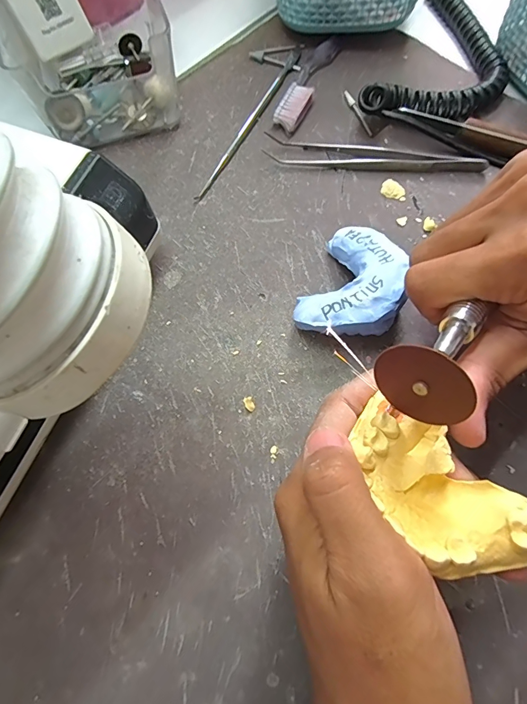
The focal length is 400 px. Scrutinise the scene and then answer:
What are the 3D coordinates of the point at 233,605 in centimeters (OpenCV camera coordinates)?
(-1.4, 11.4, 18.1)

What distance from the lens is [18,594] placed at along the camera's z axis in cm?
18.3

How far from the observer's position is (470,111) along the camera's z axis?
27.7 cm

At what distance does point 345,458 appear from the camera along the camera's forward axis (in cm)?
13.0

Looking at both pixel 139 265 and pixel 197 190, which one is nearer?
pixel 139 265

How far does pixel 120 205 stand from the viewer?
0.634ft

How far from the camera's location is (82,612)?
0.181 meters

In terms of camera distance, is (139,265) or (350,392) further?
(350,392)

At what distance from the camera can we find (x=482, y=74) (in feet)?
0.954

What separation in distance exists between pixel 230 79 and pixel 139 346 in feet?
0.715

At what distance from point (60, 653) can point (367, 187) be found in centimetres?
30.0

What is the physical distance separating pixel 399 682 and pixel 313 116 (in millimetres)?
313

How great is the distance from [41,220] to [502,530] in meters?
0.160

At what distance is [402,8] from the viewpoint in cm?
28.2

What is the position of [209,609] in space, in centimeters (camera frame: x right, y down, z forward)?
(-2.4, 11.6, 18.0)

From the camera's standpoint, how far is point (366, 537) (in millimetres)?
115

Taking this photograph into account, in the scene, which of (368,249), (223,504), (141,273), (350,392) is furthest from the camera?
(368,249)

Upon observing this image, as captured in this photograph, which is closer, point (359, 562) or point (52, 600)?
point (359, 562)

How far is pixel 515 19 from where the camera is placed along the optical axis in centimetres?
27.2

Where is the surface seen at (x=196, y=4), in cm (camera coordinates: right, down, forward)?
(-5.5, -28.8, 33.2)

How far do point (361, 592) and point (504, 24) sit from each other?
37.2cm

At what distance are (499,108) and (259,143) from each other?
0.174m

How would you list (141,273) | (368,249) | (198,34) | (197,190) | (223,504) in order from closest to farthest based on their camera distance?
(141,273)
(223,504)
(368,249)
(197,190)
(198,34)
